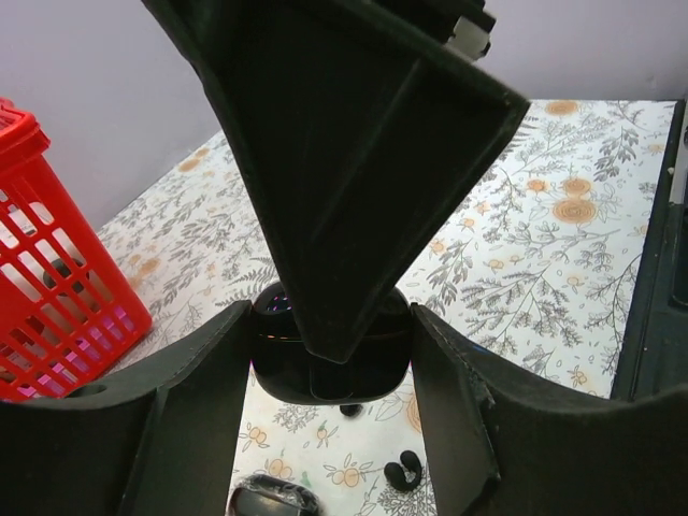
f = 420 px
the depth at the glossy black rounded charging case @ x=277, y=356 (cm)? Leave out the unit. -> 13
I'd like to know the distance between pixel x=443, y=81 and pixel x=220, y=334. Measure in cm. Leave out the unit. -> 8
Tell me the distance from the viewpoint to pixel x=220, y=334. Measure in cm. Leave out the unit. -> 11
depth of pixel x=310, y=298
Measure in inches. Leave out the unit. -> 4
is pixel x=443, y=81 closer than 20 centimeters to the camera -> Yes.
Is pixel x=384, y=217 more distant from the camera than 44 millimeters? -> Yes.
